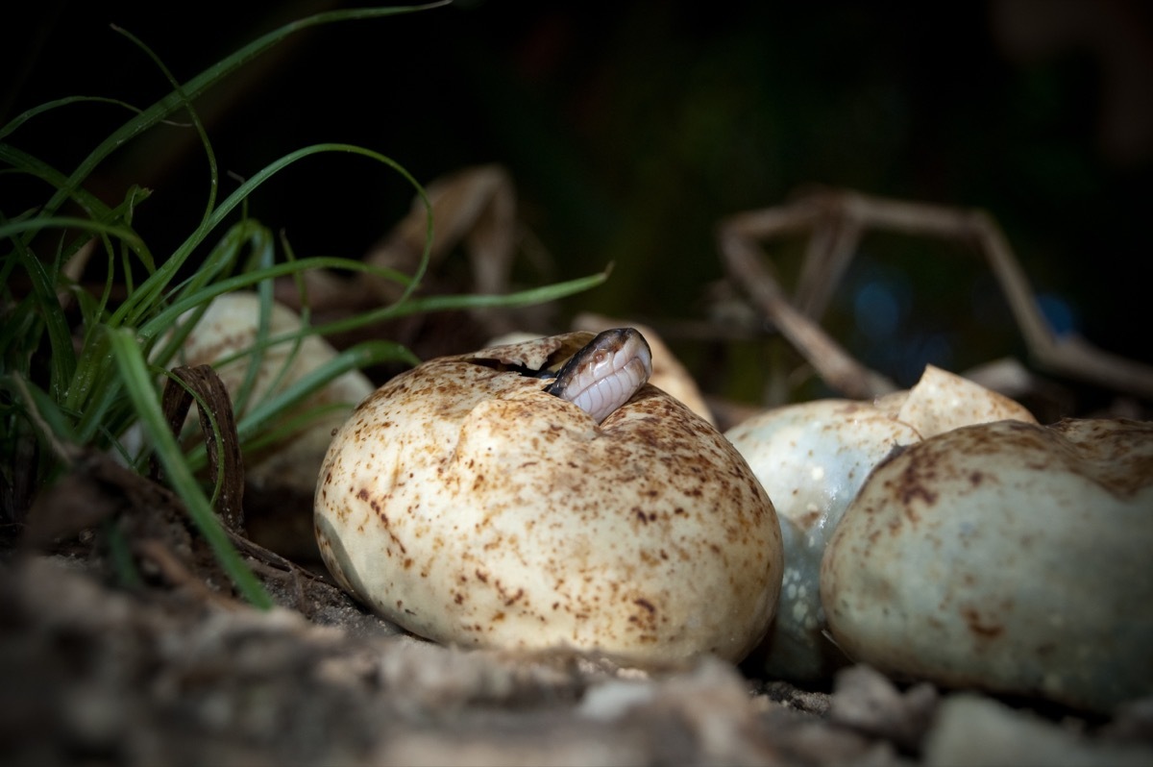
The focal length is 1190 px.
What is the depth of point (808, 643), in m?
0.165
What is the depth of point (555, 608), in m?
0.138
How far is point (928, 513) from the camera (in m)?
0.136
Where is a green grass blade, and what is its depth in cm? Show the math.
Position in the image: (178, 463)
Opposite edges: (110, 330), (258, 606)
Size in pixels = √((258 - 110)² + (606 - 330)²) = 313 px
Actual size ≈ 3.4 cm
Distance from the camera = focal length · actual size / size in pixels = 1190 · 3.4 / 313 = 12.9 cm
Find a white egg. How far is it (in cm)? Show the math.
Position in the image: (831, 481)
Opposite edges: (765, 668), (928, 365)
Size in pixels = √((928 - 765)² + (668 - 365)²) = 344 px
Actual size ≈ 5.0 cm
Distance from the camera = focal length · actual size / size in pixels = 1190 · 5.0 / 344 = 17.3 cm
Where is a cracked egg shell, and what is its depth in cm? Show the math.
Position in the image: (547, 515)
Opposite edges: (322, 467), (778, 567)
Size in pixels = √((778 - 322)² + (567 - 467)²) = 467 px
Actual size ≈ 5.7 cm
Distance from the camera = focal length · actual size / size in pixels = 1190 · 5.7 / 467 = 14.5 cm
